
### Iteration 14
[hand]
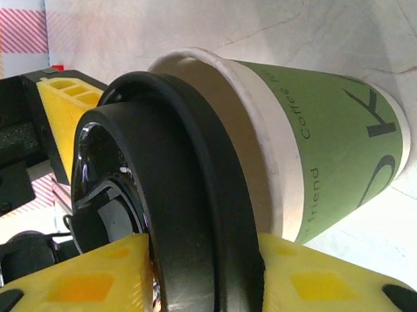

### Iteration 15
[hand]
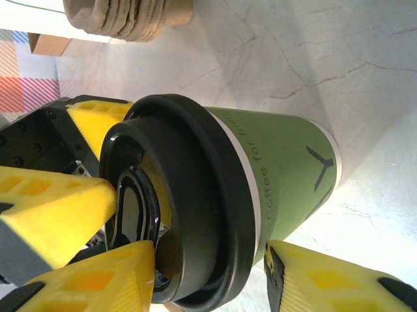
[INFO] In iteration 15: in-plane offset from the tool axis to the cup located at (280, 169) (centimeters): 3 to the right; 2 up

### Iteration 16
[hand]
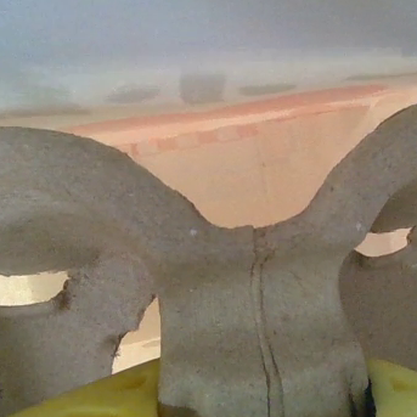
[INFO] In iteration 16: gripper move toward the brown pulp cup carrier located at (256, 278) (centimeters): 0 to the left; 3 up; 1 back
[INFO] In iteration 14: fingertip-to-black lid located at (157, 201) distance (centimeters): 3
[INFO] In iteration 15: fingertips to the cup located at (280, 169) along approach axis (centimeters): 2
